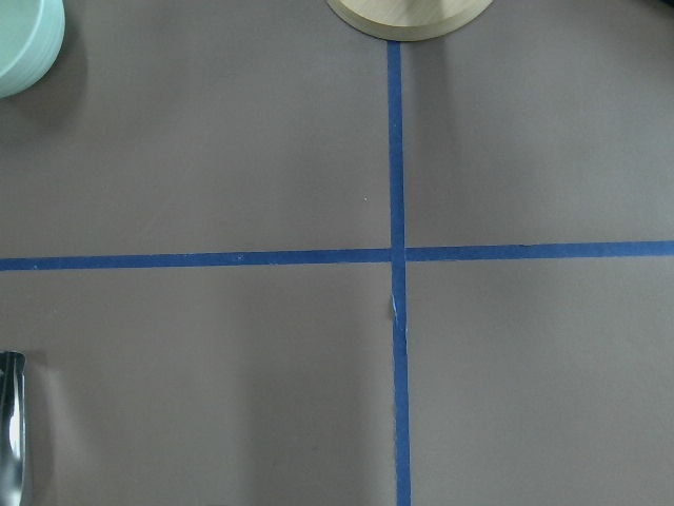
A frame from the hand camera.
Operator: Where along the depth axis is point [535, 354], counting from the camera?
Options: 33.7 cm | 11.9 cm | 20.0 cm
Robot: 33.7 cm
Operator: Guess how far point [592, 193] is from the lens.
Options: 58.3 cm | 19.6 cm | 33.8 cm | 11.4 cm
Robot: 33.8 cm
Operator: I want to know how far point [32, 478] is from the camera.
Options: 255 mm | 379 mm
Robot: 379 mm
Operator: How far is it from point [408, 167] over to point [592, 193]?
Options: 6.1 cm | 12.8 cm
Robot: 12.8 cm
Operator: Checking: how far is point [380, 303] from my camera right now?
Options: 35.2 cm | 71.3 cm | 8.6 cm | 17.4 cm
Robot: 35.2 cm
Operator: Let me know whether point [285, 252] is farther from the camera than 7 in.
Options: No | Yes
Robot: Yes
